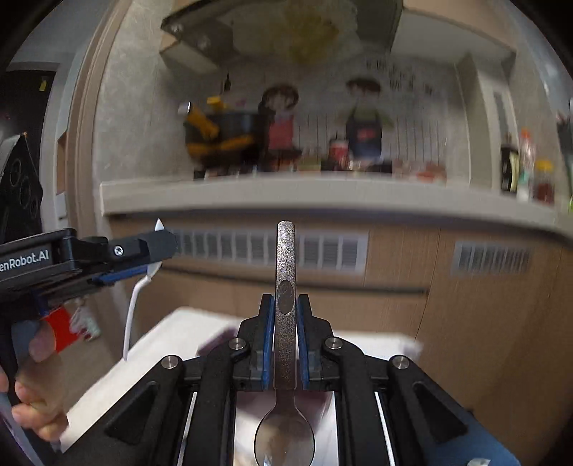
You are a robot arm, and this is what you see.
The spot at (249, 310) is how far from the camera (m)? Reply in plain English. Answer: The camera is separated from the spot at (249, 310) by 0.511m.
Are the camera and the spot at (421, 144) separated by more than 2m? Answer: no
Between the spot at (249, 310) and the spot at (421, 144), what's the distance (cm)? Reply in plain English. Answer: The straight-line distance between the spot at (249, 310) and the spot at (421, 144) is 93.7cm.
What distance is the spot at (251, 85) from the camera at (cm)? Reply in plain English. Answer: In camera coordinates, the spot at (251, 85) has a depth of 87.4cm.
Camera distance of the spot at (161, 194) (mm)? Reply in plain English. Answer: Relative to the camera, the spot at (161, 194) sits at a depth of 465mm.
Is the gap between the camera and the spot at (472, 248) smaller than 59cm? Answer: yes
